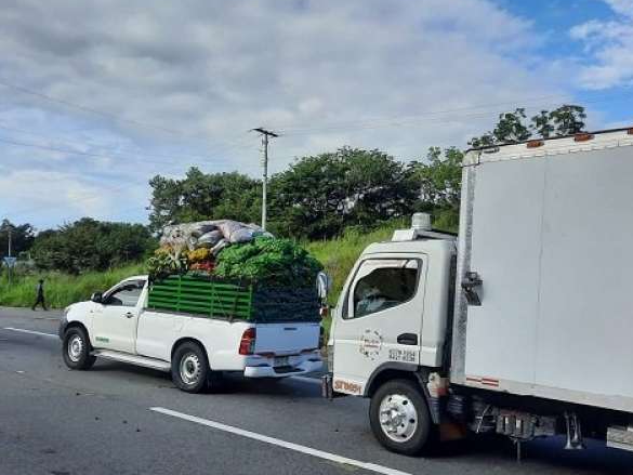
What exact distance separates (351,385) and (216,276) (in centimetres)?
369

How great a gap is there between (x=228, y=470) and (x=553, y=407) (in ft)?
9.39

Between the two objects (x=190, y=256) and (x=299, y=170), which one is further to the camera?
(x=299, y=170)

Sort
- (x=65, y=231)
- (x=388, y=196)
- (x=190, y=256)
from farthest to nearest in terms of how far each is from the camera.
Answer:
(x=65, y=231), (x=388, y=196), (x=190, y=256)

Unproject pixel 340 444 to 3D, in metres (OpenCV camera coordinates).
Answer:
(0.25, 2.14, 7.41)

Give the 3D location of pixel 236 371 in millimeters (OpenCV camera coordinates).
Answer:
(-1104, 1852, 9894)

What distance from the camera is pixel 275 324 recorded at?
1027cm

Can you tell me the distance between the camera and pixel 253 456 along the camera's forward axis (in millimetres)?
6855

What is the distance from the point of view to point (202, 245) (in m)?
11.2

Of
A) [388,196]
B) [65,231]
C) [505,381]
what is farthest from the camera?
[65,231]

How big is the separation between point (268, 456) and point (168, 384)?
14.8 ft

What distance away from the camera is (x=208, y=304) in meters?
10.5

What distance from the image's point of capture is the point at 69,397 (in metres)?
9.70

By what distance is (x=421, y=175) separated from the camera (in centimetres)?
4434

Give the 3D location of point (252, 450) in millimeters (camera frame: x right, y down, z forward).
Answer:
(-627, 2098, 7063)

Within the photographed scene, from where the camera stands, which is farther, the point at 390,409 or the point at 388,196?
the point at 388,196

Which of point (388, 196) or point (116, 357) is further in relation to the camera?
point (388, 196)

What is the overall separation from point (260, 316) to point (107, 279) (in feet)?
86.4

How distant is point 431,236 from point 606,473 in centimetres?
278

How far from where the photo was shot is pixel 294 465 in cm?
653

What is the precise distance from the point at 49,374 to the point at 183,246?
3.08 m

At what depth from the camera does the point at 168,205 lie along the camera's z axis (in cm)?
6625

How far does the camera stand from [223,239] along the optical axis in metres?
11.2
